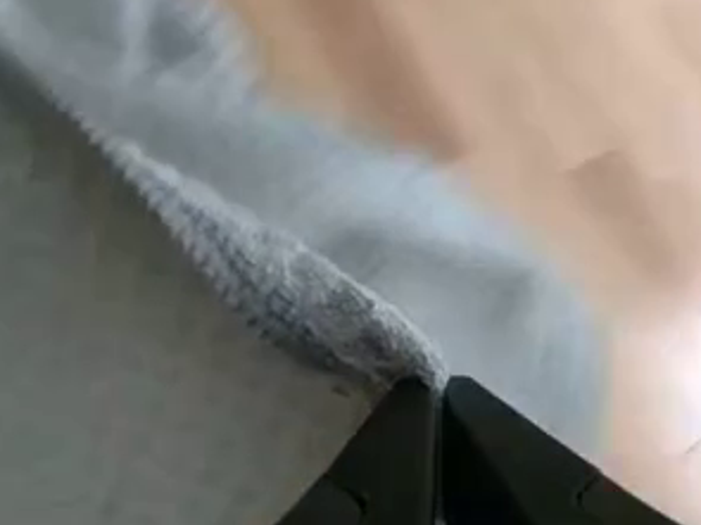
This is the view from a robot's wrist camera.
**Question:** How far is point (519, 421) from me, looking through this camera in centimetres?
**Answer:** 8.9

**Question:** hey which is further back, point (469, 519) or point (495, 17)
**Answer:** point (495, 17)

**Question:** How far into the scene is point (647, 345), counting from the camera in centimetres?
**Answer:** 30.9

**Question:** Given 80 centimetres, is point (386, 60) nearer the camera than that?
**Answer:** yes

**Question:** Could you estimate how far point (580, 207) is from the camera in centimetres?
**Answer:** 33.2

